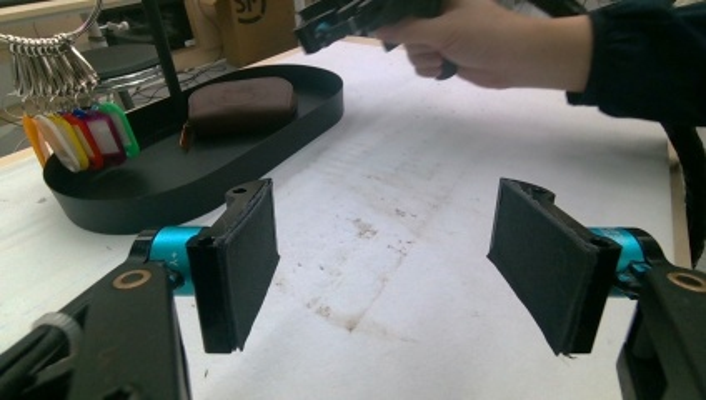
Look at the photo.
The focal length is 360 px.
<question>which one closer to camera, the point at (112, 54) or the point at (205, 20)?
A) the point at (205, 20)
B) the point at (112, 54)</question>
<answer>B</answer>
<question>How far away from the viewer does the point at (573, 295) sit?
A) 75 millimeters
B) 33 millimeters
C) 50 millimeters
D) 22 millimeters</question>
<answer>A</answer>
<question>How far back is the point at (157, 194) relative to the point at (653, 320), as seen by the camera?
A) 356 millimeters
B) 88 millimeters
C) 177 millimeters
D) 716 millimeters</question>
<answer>C</answer>
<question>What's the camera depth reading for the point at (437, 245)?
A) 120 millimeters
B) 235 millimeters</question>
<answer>B</answer>
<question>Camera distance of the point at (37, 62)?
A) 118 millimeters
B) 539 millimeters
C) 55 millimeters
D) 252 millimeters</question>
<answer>D</answer>
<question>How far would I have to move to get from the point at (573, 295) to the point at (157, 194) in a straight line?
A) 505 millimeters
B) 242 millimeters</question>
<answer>B</answer>
